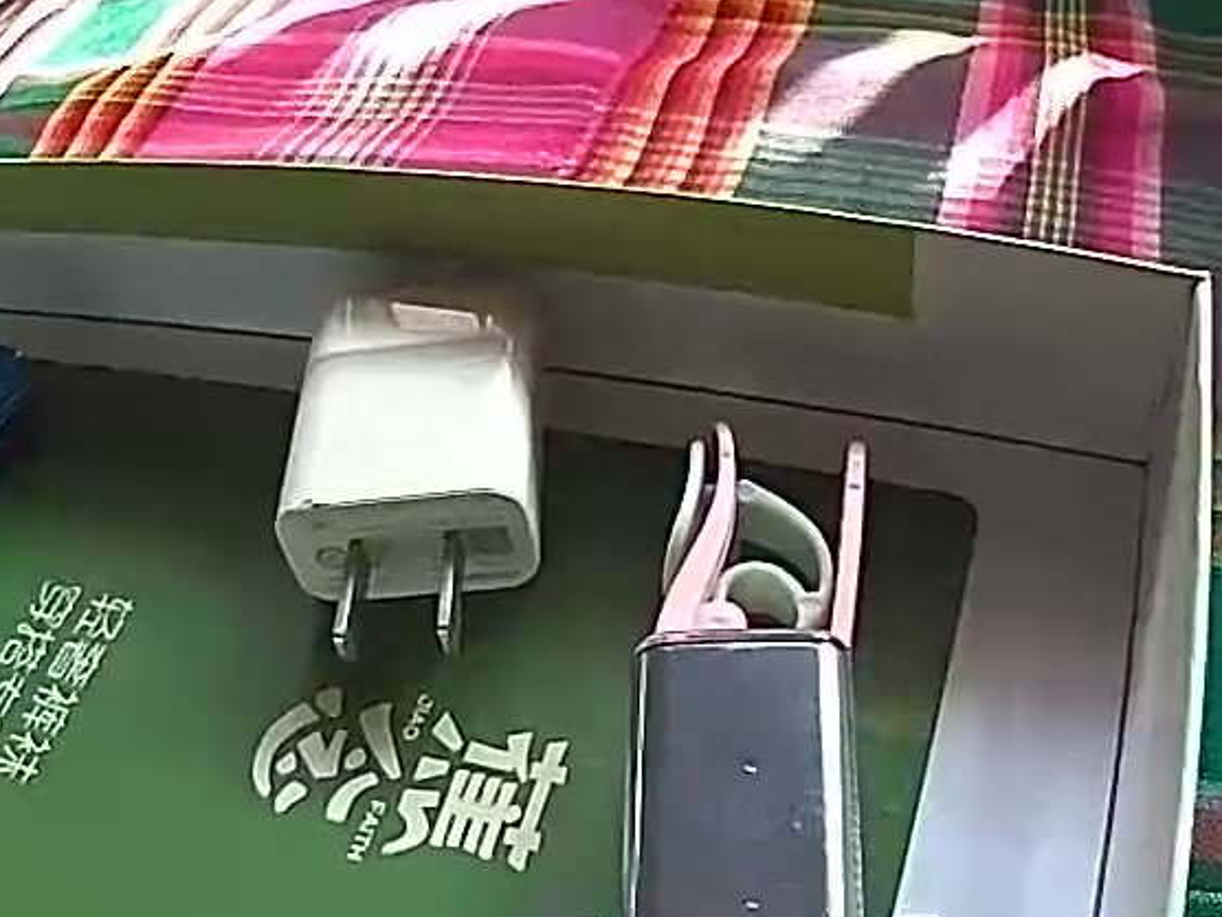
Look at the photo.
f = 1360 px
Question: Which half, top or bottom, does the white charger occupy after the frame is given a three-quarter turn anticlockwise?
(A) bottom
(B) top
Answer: (B)

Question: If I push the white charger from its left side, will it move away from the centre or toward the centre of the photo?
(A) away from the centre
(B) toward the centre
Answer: (B)

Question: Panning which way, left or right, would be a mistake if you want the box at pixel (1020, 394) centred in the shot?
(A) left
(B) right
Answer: (A)

